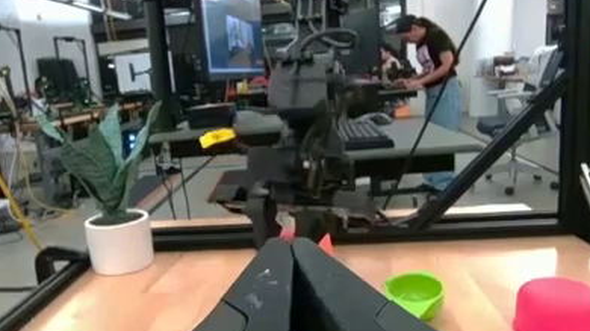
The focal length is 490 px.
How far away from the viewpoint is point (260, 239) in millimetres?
542

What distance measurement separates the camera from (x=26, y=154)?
15.909 feet

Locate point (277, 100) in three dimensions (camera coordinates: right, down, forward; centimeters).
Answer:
(-1.9, -6.5, 49.7)

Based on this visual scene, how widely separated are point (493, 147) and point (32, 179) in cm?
508.9

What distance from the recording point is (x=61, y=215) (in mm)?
4456

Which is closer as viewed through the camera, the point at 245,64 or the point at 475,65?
the point at 245,64

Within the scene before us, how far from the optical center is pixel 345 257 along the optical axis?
722 millimetres

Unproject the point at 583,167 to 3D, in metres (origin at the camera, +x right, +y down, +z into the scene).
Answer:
(0.404, 0.003, 0.734)

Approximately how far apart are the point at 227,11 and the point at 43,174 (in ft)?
13.708

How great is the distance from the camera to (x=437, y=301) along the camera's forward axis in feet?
1.695

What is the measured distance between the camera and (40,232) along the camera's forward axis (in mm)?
3956

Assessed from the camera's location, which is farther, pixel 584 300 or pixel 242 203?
pixel 242 203

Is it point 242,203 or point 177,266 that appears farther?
point 177,266

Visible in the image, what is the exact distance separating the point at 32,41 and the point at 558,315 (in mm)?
5830

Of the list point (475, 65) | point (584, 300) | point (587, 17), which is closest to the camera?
point (584, 300)

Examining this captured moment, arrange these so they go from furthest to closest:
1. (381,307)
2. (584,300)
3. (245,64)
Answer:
(245,64) > (584,300) > (381,307)

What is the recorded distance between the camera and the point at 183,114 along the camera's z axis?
1.291m

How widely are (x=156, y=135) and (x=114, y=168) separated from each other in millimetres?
551

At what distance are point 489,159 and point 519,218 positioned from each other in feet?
0.421

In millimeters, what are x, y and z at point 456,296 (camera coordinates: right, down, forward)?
(183, 152, 578)

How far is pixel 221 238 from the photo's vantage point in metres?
0.787

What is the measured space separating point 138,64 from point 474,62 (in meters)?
3.291

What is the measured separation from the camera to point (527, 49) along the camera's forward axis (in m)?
4.876
